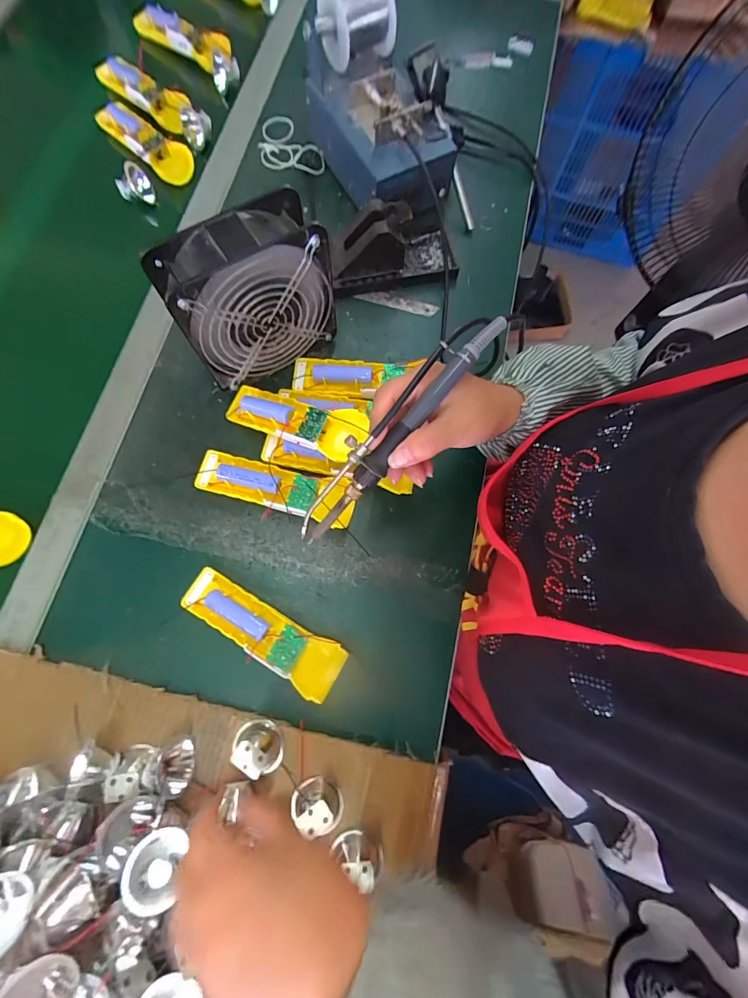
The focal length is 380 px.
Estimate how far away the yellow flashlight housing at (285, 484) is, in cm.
39.5
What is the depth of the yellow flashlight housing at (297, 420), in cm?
38.2
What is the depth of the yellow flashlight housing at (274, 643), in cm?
36.0
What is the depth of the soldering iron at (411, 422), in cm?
26.5
